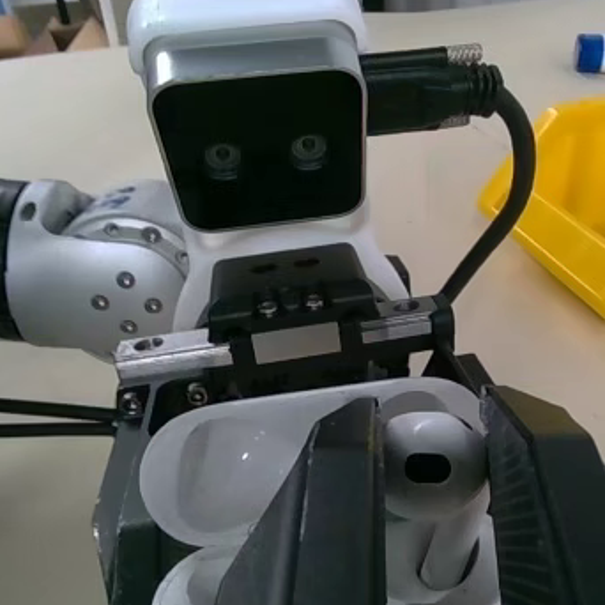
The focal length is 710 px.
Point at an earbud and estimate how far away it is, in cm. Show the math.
Position in the image: (439, 499)
Opposite edges: (436, 413), (436, 517)
Apparent size = 517 - 413 = 104 px
Actual size ~ 1.4 cm
Depth = focal length * actual size / apparent size = 710 * 1.4 / 104 = 9.6 cm
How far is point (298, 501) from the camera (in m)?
0.070
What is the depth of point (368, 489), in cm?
7.1
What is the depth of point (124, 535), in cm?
11.4
